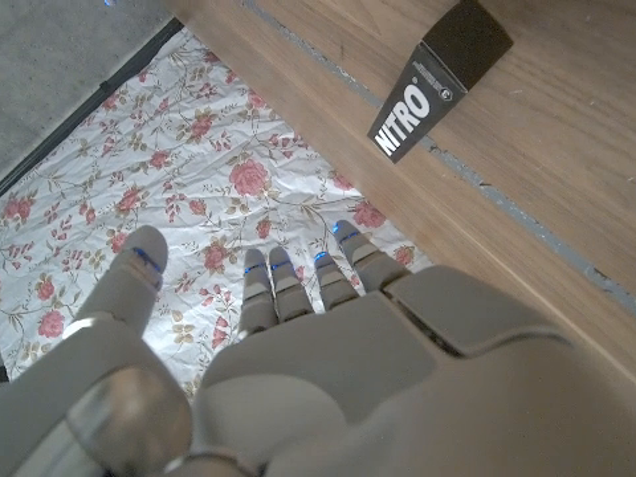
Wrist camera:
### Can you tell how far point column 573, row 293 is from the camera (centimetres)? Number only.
31.8

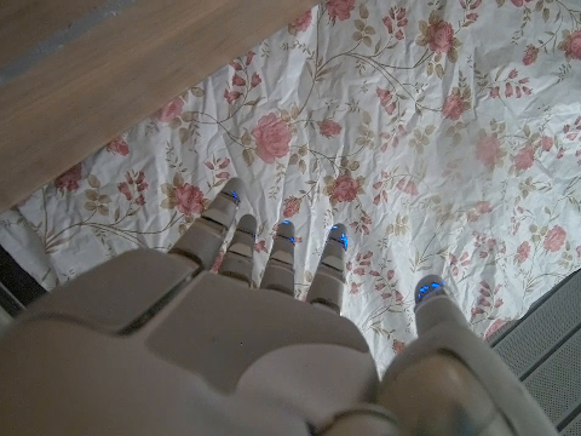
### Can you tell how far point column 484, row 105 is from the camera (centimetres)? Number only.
55.7

